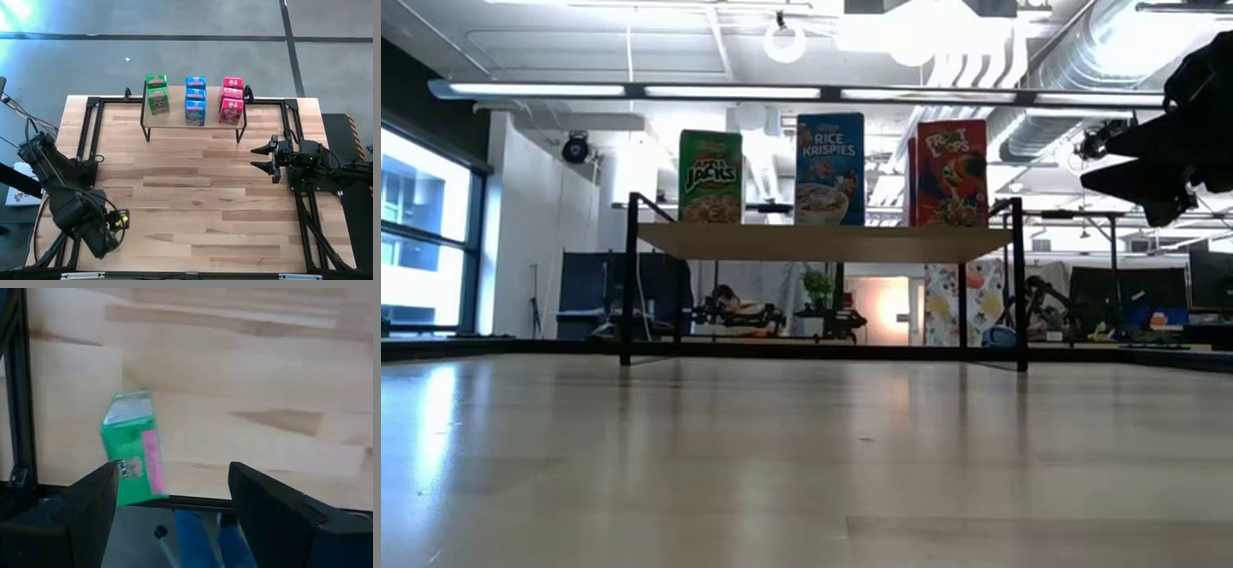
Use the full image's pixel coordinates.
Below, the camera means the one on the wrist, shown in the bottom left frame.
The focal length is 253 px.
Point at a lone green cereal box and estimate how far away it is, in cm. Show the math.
Position in the image: (131, 446)
Endpoints: (107, 453), (158, 442)
Size in the image = √((158 − 107)² + (453 − 442)²) = 52 px
True size ≈ 4.0 cm
Depth = focal length × true size / size in the image = 253 × 4.0 / 52 = 19.5 cm
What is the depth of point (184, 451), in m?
0.329
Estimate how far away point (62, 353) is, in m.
0.289
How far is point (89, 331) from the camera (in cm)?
28.1
